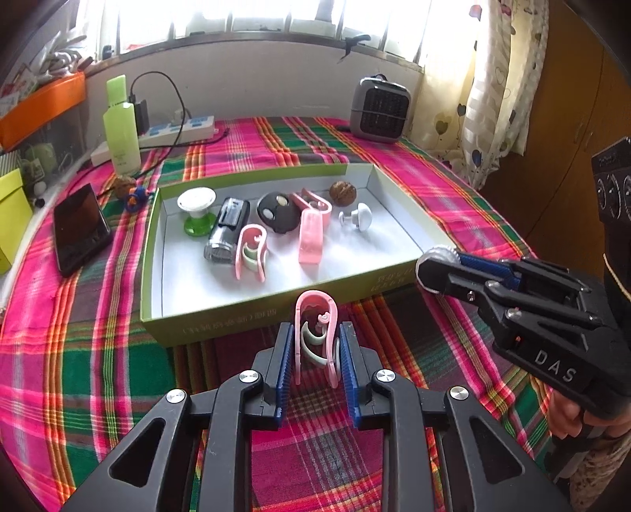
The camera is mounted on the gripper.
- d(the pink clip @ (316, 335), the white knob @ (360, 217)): 129 millimetres
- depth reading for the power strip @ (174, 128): 325 millimetres
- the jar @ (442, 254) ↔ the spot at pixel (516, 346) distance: 74 millimetres
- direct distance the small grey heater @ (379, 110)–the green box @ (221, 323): 454 millimetres
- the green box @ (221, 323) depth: 133 millimetres
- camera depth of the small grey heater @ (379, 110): 382 millimetres
